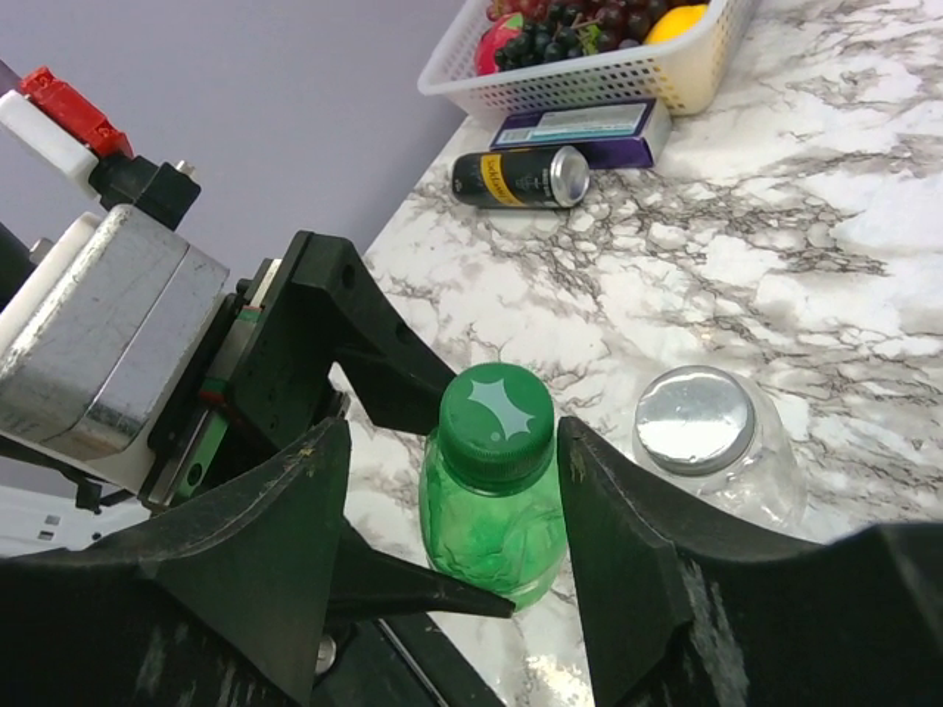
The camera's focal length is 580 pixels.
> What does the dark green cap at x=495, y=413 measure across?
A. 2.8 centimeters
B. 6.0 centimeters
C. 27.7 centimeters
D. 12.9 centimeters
A.
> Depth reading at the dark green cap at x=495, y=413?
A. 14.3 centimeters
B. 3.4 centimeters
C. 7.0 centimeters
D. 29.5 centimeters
A.
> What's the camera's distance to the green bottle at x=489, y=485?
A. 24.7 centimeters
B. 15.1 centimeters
B.
